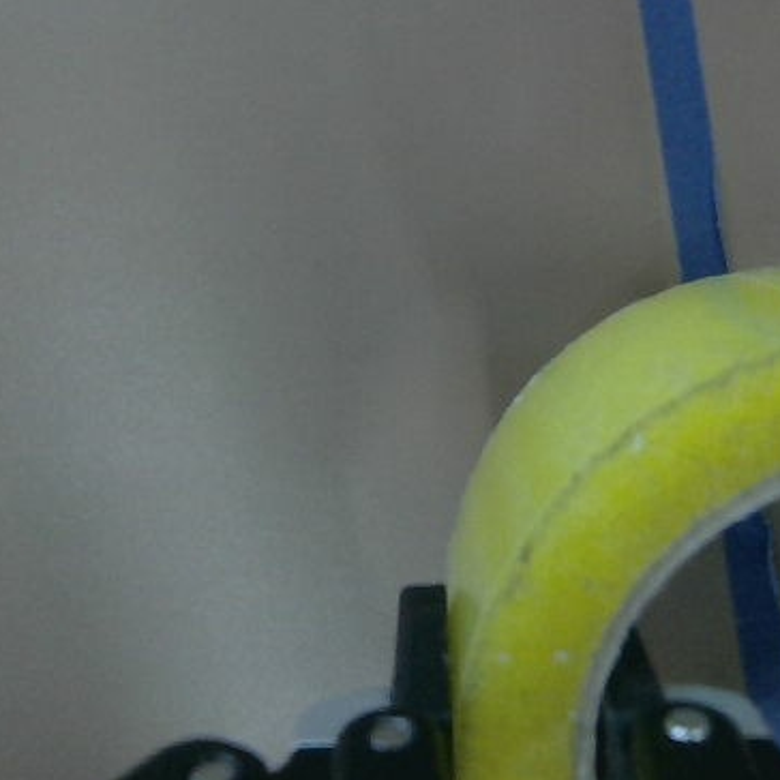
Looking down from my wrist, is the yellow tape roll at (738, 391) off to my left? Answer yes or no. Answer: no
